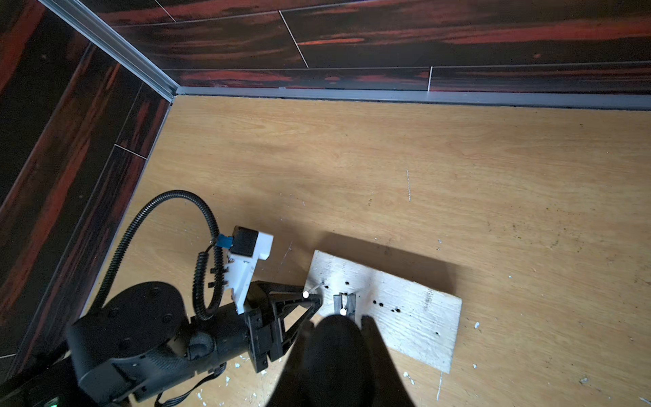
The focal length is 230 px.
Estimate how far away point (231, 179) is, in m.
0.482
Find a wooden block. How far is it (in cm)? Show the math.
Position in the image: (417, 314)
Edges: (305, 284), (455, 336)
Size in the image = √((455 − 305)² + (336 − 284)²) = 159 px
True size ≈ 19.9 cm
Depth = focal length × true size / size in the image = 230 × 19.9 / 159 = 28.8 cm
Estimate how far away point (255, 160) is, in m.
0.477
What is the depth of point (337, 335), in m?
0.079
